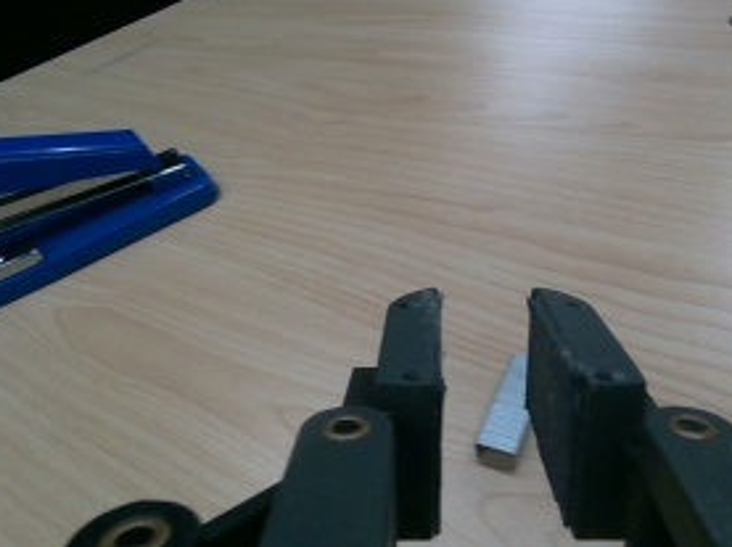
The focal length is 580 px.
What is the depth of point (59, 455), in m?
0.192
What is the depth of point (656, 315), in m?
0.204
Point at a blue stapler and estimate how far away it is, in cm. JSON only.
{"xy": [11, 210], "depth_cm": 26.2}
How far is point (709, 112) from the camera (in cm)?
30.1
